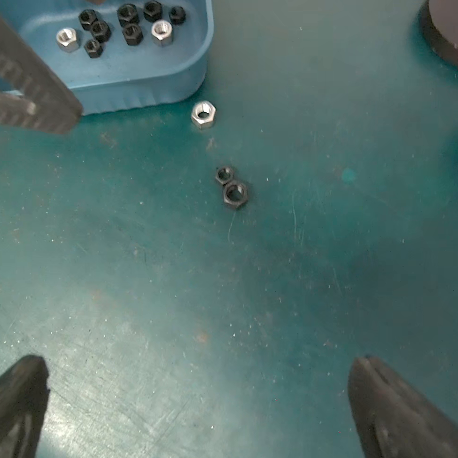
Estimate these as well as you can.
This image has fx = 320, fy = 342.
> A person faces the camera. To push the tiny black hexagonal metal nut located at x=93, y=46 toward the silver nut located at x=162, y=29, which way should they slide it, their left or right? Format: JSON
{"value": "left"}
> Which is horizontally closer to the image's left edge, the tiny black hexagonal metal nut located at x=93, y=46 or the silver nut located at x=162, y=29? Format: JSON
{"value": "the tiny black hexagonal metal nut"}
